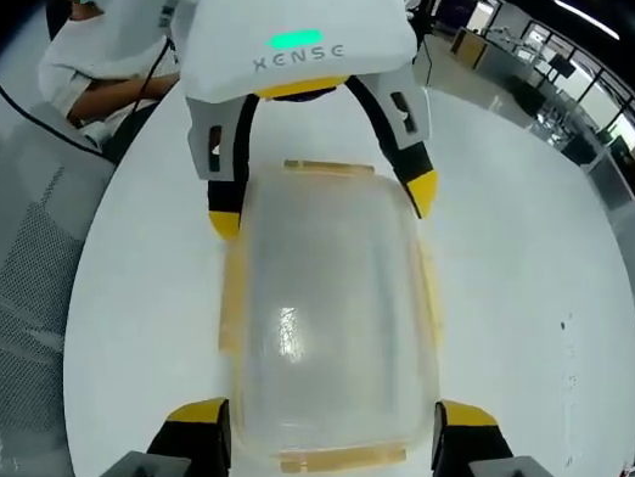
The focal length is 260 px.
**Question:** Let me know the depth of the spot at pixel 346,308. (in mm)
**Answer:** 181

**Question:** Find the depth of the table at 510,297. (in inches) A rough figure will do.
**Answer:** 9

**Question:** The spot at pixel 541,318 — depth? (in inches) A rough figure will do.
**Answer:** 8

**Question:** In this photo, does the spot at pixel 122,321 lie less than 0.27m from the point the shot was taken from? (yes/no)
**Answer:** Yes

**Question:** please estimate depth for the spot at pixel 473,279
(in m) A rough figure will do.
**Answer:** 0.22

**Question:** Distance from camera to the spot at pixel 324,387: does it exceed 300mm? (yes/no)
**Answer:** No

